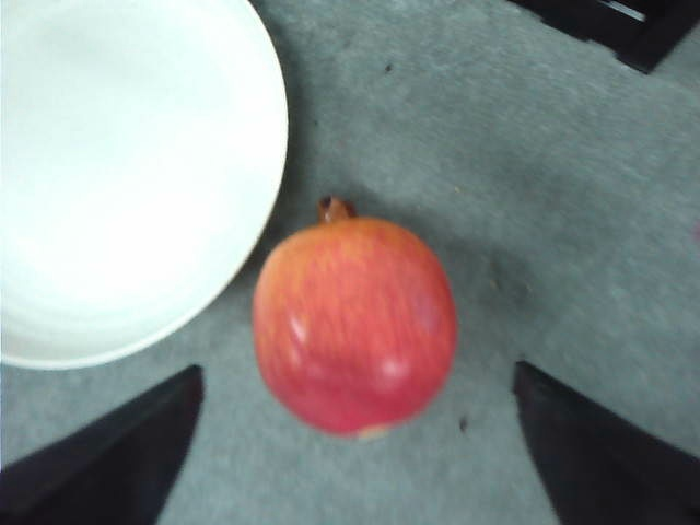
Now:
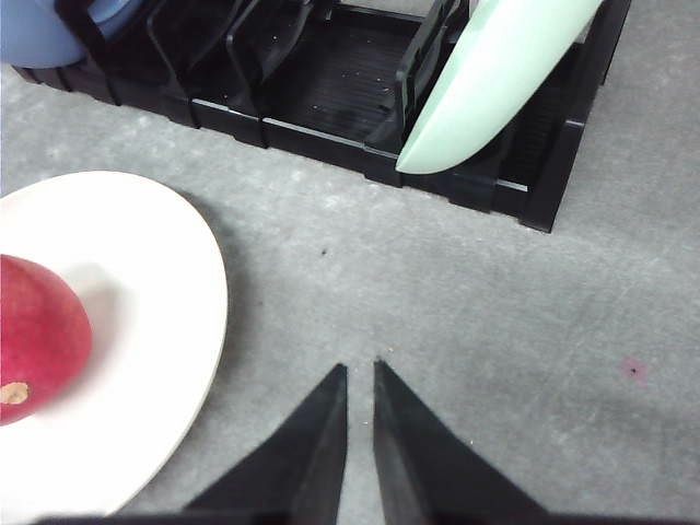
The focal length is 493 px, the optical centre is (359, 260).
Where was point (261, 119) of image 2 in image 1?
out of view
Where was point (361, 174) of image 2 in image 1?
out of view
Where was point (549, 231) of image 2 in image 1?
[647, 72]
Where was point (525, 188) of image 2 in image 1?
[641, 17]
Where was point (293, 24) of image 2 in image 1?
out of view
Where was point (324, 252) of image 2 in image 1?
[389, 67]
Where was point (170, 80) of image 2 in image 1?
out of view
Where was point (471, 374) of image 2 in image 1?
[538, 223]
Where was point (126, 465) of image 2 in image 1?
[182, 280]
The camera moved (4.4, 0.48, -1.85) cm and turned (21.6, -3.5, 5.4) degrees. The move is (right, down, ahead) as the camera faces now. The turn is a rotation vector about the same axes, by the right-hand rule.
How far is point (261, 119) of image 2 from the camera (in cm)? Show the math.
Match in image 1: out of view, so can't triangulate
Estimated depth ≈ 29.3 cm
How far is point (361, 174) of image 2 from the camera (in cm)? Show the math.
Match in image 1: out of view, so can't triangulate
Estimated depth ≈ 29.0 cm
